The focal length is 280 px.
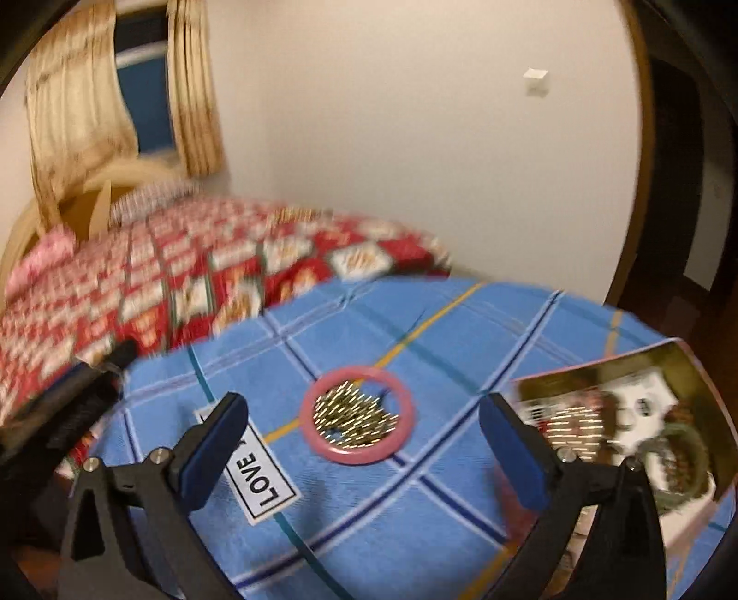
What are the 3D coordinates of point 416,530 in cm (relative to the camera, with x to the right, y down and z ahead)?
(3.0, 11.3, 11.6)

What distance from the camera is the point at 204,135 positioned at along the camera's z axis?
1.447m

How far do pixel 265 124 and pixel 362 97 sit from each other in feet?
3.338

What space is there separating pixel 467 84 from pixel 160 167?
186.0cm

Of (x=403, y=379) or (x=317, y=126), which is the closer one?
(x=403, y=379)

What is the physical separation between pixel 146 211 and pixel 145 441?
5.340 feet

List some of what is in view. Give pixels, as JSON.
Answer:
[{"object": "pink bangle", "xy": [358, 414]}, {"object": "open jewelry box", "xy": [646, 416]}]

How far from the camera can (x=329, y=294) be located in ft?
0.933

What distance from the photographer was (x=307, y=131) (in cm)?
153.9

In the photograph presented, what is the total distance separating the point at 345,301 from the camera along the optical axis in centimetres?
27.1

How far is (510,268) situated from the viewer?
3.808 ft

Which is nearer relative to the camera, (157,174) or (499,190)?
(499,190)

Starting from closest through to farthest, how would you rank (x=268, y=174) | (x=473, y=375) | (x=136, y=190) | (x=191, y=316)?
(x=473, y=375)
(x=191, y=316)
(x=136, y=190)
(x=268, y=174)

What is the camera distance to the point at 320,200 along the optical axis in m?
1.809

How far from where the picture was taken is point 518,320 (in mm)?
231

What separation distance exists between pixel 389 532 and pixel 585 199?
1200 mm

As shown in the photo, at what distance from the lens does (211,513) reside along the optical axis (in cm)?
12.1

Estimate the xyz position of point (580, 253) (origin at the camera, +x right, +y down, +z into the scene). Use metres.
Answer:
(0.900, -0.255, 0.879)
